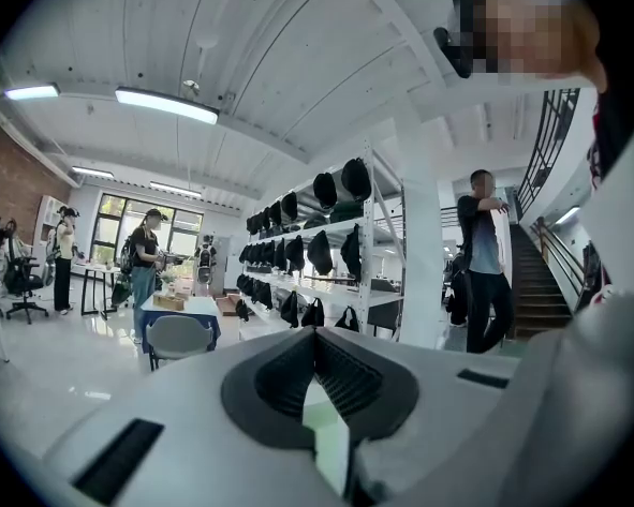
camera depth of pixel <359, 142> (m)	1.6
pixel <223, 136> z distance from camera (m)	1.8
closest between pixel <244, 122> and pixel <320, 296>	pixel <320, 296>
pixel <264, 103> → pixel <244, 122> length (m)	0.4
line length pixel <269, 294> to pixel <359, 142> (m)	1.9
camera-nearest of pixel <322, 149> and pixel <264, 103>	pixel <264, 103>
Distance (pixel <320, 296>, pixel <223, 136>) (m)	2.5
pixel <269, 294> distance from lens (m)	1.4
